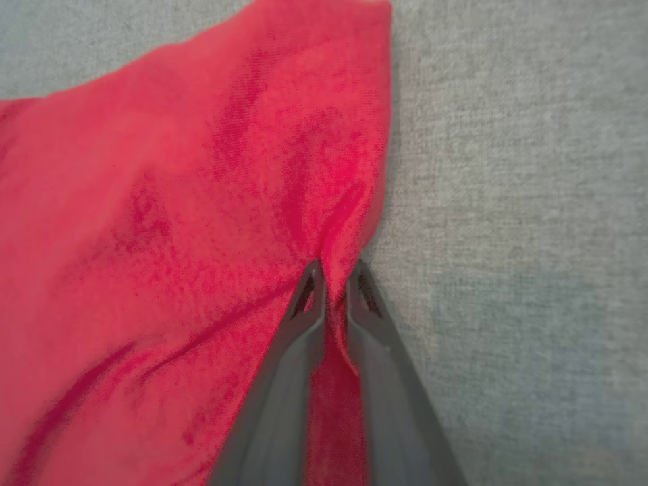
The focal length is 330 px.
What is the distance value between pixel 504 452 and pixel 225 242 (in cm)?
9.5

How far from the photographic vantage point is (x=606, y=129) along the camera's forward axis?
78 millimetres

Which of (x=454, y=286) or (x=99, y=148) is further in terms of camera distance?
(x=99, y=148)

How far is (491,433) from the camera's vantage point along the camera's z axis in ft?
0.28

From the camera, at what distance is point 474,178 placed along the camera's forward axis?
87mm

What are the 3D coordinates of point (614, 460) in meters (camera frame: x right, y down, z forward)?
(0.070, 0.053, 0.077)

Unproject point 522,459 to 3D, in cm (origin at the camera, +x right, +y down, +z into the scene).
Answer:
(5.1, 5.6, 8.4)

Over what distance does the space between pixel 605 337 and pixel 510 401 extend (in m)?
0.03

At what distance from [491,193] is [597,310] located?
1.47 inches

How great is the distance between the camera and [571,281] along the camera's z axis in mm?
80

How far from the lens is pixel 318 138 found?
92 mm

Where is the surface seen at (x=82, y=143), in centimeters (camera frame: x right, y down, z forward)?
(-8.7, -3.6, 11.7)

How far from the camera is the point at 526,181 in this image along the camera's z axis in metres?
0.08

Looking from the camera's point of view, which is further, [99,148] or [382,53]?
[99,148]

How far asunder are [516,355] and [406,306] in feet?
0.10

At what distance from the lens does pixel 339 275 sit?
9.0 cm

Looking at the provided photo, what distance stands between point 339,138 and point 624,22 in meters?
0.08

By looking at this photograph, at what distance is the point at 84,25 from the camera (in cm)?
14.4

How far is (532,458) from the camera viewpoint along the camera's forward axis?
0.08 meters

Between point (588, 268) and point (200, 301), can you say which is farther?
point (200, 301)

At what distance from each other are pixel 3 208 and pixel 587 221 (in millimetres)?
192
